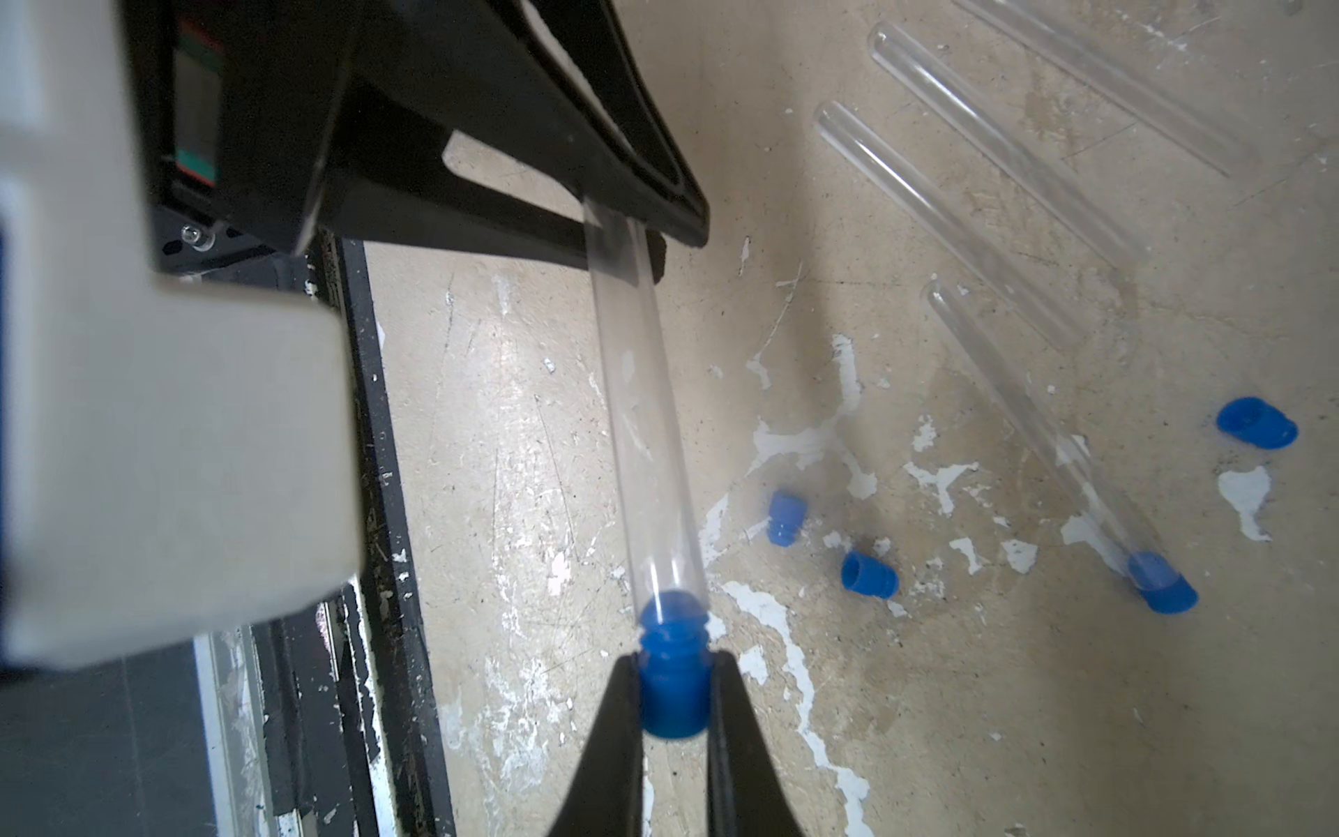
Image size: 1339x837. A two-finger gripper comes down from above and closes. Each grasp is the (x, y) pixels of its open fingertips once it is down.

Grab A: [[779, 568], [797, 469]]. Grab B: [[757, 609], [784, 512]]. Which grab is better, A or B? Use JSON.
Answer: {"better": "A", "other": "finger_hits_object"}

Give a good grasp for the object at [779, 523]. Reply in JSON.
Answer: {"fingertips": [[777, 595], [790, 439]]}

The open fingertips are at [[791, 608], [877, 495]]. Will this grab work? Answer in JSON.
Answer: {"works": false, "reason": "slips"}

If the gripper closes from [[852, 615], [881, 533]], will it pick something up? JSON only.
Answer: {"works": true}

